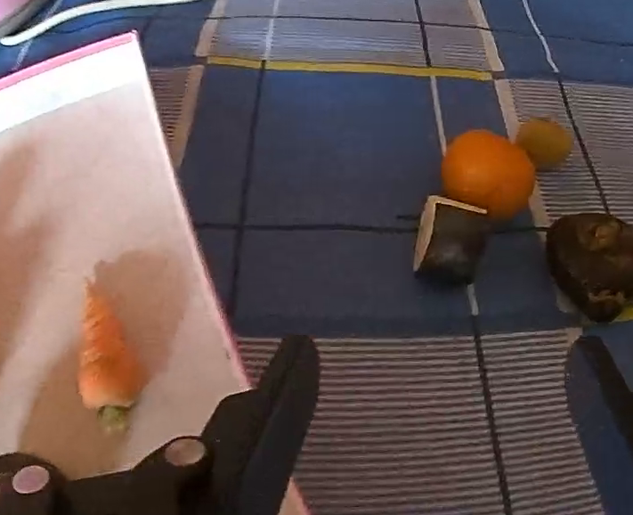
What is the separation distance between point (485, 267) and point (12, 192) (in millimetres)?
231

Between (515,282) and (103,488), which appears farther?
(515,282)

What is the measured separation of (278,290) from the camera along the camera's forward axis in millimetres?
218

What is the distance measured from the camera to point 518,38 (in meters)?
0.310

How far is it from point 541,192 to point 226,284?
15.2 cm

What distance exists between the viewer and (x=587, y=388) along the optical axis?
0.304ft

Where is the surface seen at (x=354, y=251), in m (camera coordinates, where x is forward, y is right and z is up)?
(0.228, 0.016, 0.002)

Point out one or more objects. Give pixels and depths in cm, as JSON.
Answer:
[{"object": "pink tray", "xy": [44, 204], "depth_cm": 24.0}, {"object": "carrot", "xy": [107, 355], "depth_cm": 18.0}]

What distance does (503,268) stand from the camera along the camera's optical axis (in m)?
0.222

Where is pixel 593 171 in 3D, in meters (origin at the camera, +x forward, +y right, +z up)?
(0.252, 0.141, 0.043)

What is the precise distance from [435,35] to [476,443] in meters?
0.241

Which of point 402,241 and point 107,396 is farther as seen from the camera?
point 402,241

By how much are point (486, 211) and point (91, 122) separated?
0.204 m

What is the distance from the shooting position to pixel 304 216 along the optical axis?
9.36 inches

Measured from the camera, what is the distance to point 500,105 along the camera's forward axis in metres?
0.278

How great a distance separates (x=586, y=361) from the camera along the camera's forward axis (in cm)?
9.5

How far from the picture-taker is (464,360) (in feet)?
0.656

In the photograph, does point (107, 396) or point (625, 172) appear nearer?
point (107, 396)
